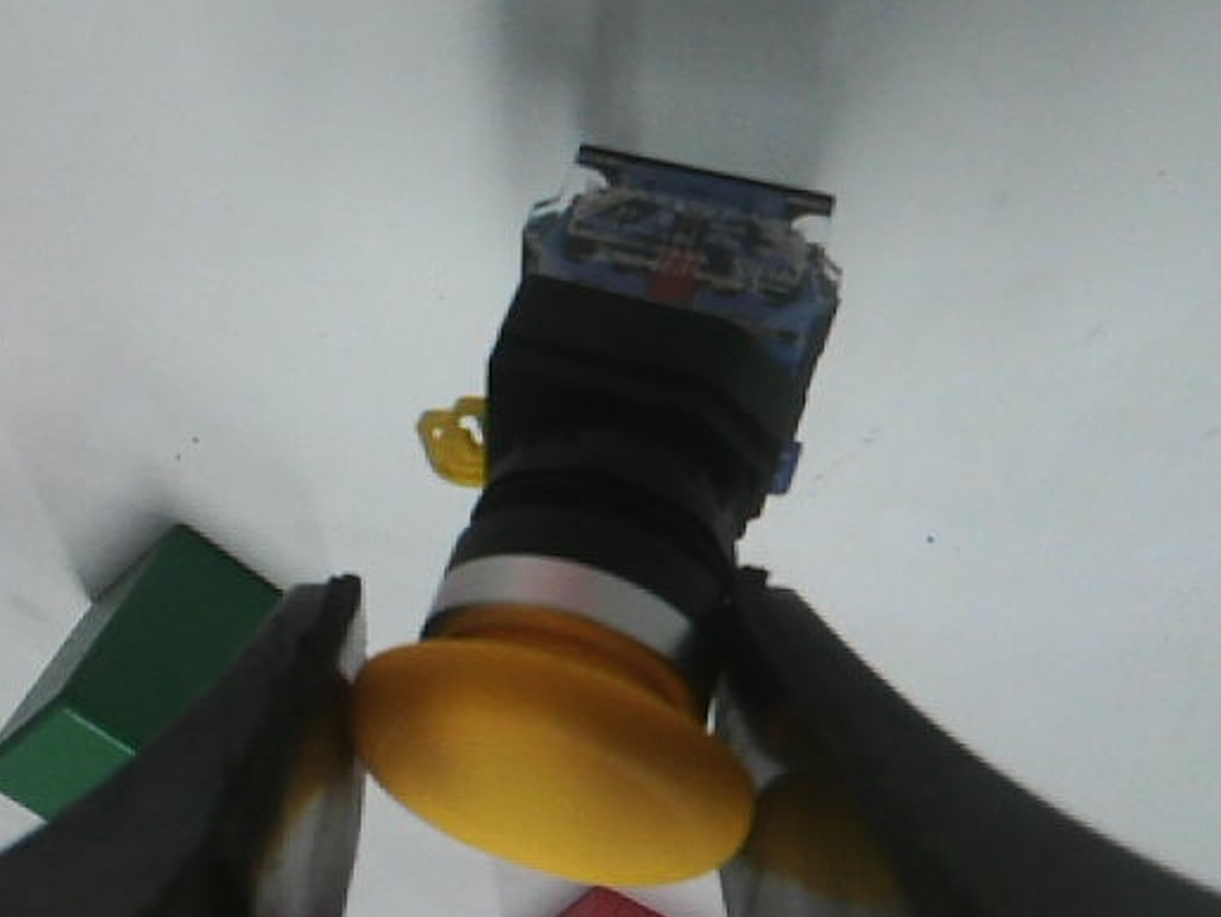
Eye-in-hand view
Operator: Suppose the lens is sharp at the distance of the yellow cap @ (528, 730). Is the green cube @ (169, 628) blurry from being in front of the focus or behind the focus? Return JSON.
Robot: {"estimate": "behind the focus"}
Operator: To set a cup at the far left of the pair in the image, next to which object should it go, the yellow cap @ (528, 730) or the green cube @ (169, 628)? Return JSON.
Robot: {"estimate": "the green cube"}
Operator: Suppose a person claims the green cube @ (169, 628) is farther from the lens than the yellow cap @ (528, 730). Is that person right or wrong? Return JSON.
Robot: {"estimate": "right"}
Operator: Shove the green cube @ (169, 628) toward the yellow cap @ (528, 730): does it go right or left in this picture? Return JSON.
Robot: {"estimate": "right"}
